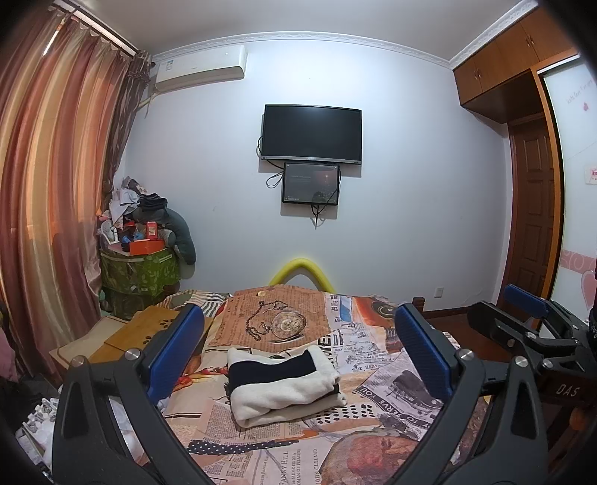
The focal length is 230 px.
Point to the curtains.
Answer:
[48,209]

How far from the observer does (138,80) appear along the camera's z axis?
1.35 m

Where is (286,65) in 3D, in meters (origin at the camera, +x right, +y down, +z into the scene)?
(-0.111, -1.480, 1.514)

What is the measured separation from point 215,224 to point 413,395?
66.46 inches

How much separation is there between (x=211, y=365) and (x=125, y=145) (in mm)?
2109

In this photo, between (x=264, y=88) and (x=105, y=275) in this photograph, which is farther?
(x=264, y=88)

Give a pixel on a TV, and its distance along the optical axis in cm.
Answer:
[311,134], 154.9 cm

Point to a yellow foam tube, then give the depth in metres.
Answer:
(302, 268), 1.750 metres

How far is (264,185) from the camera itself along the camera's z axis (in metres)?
1.68

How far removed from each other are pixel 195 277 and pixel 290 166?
1190mm

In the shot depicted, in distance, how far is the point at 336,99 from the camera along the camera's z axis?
156.1 centimetres

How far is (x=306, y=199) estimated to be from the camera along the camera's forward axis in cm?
161.1

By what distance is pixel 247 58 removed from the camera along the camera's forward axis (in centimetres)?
149.9

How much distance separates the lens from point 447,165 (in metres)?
1.62

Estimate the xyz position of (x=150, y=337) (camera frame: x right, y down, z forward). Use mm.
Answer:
(-540, 351, 653)

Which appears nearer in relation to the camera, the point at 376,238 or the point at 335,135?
the point at 335,135

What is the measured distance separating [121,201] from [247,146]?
1.15 metres

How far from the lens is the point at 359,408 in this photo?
0.36 meters

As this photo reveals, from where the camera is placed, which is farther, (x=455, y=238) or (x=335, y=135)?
(x=455, y=238)

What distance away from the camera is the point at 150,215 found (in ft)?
4.69
